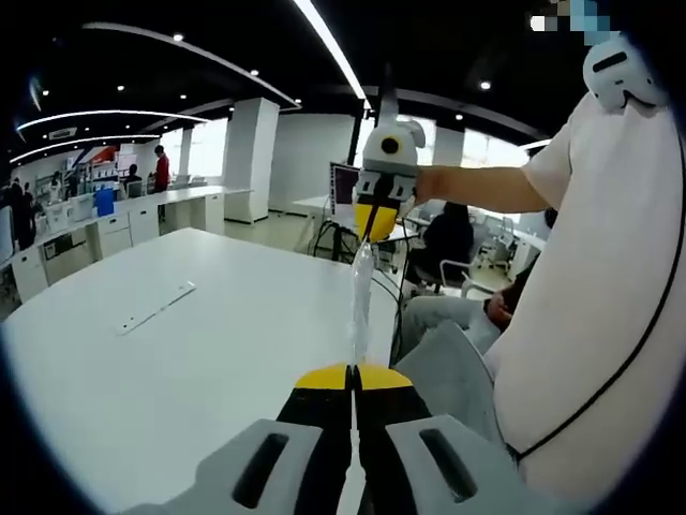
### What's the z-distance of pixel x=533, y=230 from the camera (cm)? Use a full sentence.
Along the camera's viewing axis, pixel x=533, y=230 is 350.1 cm out.

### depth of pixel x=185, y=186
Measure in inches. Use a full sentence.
Along the camera's viewing axis, pixel x=185, y=186 is 137.1 in out.

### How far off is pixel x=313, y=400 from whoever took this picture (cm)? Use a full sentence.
Looking through the camera, pixel x=313, y=400 is about 7.1 cm away.

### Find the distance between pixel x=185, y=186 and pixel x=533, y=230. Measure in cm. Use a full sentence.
The direct distance between pixel x=185, y=186 and pixel x=533, y=230 works out to 709.4 cm.

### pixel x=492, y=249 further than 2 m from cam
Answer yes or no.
yes

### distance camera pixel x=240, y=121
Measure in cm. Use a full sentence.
Pixel x=240, y=121 is at a depth of 363.0 cm.

